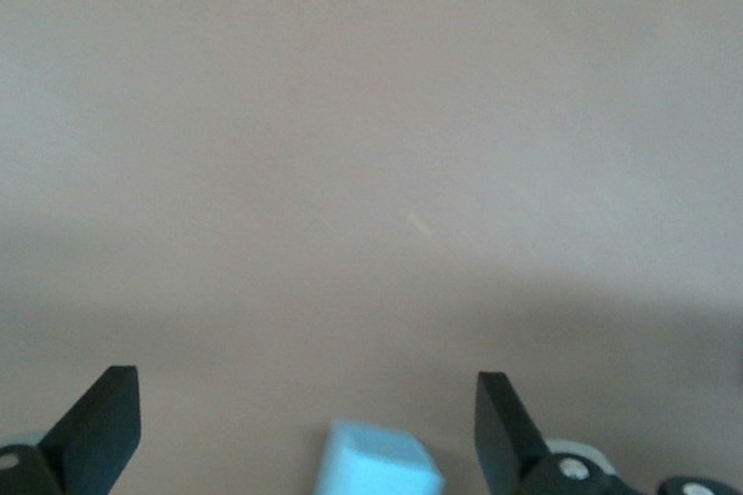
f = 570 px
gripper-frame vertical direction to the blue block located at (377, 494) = down
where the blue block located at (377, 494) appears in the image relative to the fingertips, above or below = below
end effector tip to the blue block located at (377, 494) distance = 10 in
